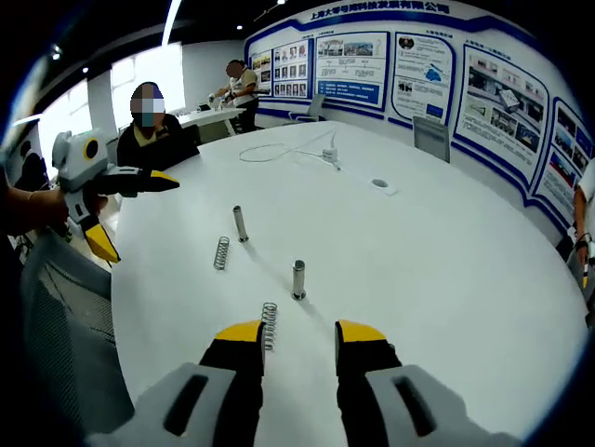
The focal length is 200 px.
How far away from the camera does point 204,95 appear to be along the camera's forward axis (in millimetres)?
3228

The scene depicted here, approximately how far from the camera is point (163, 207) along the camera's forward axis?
14.17 inches

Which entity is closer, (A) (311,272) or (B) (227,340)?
(B) (227,340)

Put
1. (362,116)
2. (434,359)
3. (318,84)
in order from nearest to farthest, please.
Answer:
(434,359)
(362,116)
(318,84)

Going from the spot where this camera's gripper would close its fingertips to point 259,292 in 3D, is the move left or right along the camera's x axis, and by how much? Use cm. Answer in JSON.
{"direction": "left", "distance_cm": 5.3}

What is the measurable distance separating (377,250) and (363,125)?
93.70 inches

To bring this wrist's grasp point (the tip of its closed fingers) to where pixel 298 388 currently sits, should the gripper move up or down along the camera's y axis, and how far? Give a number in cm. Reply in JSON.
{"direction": "down", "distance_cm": 8.6}

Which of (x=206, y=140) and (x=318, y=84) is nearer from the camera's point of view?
(x=318, y=84)

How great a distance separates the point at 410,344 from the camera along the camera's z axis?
0.167 m

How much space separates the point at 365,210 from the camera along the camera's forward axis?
1.161 ft

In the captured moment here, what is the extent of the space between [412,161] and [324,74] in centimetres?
243.7

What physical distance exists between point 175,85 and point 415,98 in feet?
14.528

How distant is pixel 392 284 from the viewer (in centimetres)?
23.1

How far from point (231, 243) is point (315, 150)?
1.526ft

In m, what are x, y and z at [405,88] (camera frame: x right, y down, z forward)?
(1.099, -1.487, 1.432)

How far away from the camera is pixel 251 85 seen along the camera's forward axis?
72.75 inches

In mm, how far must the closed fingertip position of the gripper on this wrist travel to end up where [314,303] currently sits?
91

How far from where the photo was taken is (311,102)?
2398 millimetres

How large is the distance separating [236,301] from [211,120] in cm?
222.1

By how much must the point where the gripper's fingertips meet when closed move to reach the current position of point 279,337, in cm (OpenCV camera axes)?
(-2.7, 4.9, 5.6)

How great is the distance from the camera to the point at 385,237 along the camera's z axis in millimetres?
301

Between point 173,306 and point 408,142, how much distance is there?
2.323 metres

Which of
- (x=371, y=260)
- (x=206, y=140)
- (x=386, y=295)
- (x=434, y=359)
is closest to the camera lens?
(x=434, y=359)

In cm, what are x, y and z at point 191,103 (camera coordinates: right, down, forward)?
(-244.8, -282.2, 316.8)

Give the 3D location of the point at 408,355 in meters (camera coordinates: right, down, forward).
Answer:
(0.117, 0.135, 0.157)

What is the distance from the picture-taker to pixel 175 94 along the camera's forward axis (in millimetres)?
2790

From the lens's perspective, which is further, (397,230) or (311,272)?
(397,230)
